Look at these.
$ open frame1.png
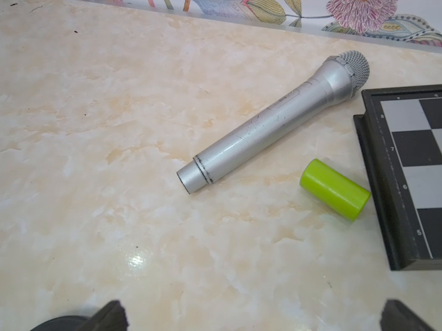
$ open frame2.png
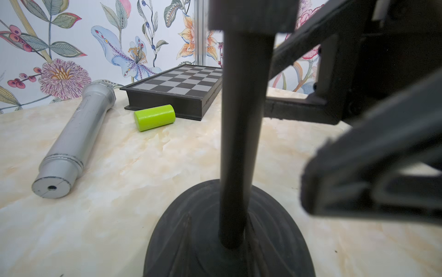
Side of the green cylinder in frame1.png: right.
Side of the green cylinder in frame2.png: left.
